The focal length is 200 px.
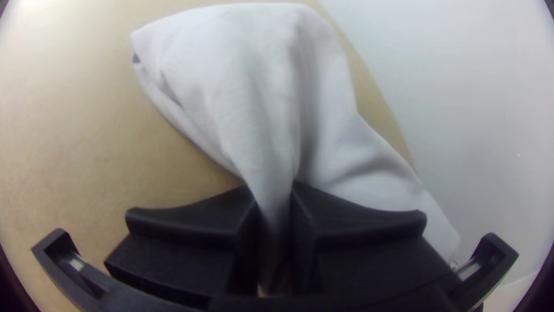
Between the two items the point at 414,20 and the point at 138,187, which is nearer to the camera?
the point at 138,187

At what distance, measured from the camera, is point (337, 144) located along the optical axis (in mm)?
108

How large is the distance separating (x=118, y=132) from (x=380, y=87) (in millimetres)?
445

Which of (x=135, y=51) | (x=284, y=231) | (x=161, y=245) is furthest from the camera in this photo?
(x=135, y=51)

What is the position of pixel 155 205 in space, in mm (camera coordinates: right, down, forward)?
(-64, 39, 85)

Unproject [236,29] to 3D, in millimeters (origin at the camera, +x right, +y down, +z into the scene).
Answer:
(-23, -57, 99)

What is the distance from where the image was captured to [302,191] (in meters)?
0.073

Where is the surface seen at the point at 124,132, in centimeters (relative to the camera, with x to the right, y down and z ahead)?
(-8.5, 0.0, 8.7)

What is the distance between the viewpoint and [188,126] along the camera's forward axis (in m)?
0.100

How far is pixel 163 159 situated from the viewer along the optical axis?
9.6cm

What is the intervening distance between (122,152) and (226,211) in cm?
7.6

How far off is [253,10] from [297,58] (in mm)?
50

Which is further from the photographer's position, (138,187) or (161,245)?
(138,187)

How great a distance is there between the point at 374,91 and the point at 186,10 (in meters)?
0.280

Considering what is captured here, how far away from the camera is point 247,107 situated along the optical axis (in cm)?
7.7

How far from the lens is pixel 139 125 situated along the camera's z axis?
0.094 m

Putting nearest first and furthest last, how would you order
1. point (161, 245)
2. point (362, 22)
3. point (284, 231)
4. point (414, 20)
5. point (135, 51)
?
point (161, 245)
point (284, 231)
point (135, 51)
point (414, 20)
point (362, 22)

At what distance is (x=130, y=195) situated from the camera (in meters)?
0.079

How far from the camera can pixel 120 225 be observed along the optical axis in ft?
0.227

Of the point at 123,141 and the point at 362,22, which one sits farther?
the point at 362,22

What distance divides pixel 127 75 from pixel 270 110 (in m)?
0.097

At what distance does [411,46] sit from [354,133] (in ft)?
1.130

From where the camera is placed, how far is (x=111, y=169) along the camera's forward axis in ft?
0.250
